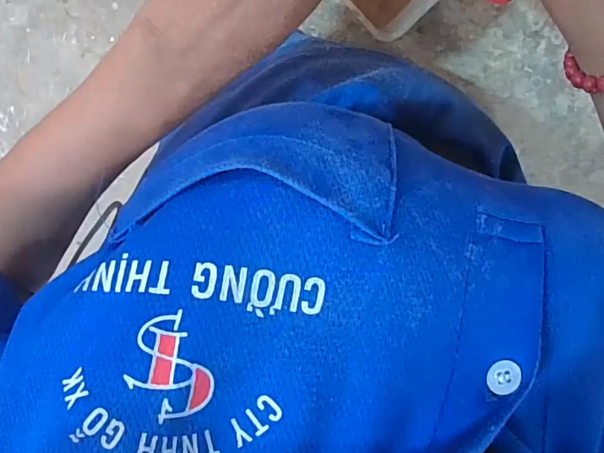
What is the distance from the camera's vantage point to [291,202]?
165 millimetres

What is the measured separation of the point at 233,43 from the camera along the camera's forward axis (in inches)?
8.28

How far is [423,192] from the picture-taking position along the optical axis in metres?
0.180

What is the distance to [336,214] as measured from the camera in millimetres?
164

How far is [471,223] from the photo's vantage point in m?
0.180

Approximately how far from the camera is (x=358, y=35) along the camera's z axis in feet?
1.177

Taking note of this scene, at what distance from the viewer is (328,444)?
0.146m

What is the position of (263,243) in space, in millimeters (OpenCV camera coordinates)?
(-12, 5, 160)

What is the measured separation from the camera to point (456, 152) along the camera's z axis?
11.56 inches

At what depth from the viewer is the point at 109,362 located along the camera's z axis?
0.462 feet
